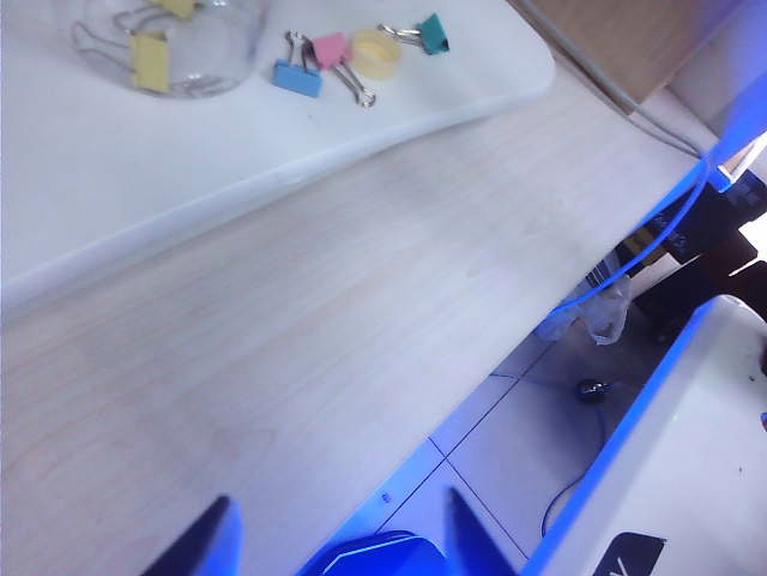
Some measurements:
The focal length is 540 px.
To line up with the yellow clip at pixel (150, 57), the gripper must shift left.
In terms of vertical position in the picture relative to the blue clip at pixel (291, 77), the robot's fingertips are further down.
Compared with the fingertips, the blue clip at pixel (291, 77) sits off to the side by 5.0 centimeters left.
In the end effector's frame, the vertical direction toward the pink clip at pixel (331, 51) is up.
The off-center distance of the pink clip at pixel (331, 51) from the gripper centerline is 3.1 centimeters left.
